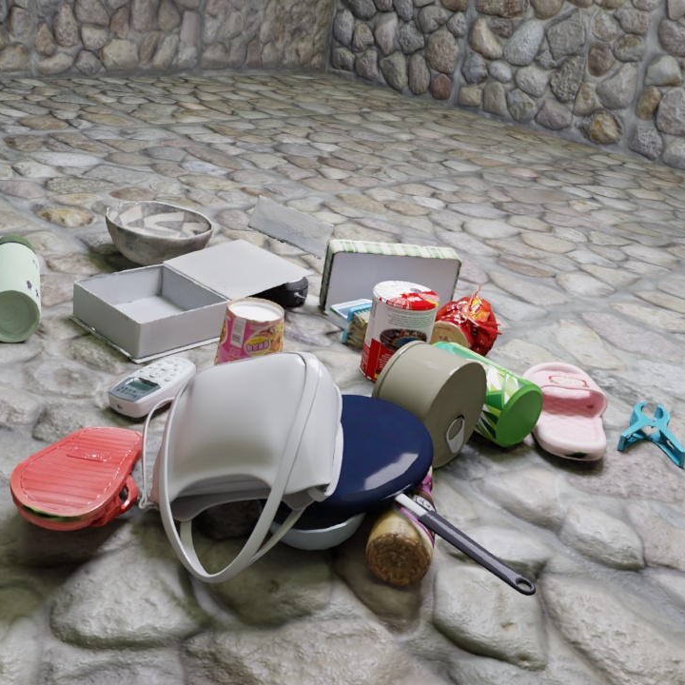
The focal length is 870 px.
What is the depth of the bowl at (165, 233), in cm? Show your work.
Edges: (110, 236), (213, 224)
Physical size ≈ 16.9 cm
Size in the image = √((213 − 110)² + (236 − 224)²) = 104 px
Depth = focal length × physical size ÷ size in the image = 870 × 16.9 ÷ 104 = 141.4 cm
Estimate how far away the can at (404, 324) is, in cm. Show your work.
Edges: (391, 280), (373, 381)
Physical size ≈ 13.6 cm
Size in the image = √((391 − 373)² + (381 − 280)²) = 103 px
Depth = focal length × physical size ÷ size in the image = 870 × 13.6 ÷ 103 = 114.9 cm
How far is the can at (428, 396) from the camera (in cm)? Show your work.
Edges: (396, 351), (470, 437)
Physical size ≈ 12.7 cm
Size in the image = √((470 − 396)² + (437 − 351)²) = 113 px
Depth = focal length × physical size ÷ size in the image = 870 × 12.7 ÷ 113 = 97.8 cm
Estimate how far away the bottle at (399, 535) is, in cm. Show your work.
Edges: (429, 470), (384, 582)
Physical size ≈ 11.7 cm
Size in the image = √((429 − 384)² + (582 − 470)²) = 121 px
Depth = focal length × physical size ÷ size in the image = 870 × 11.7 ÷ 121 = 84.1 cm
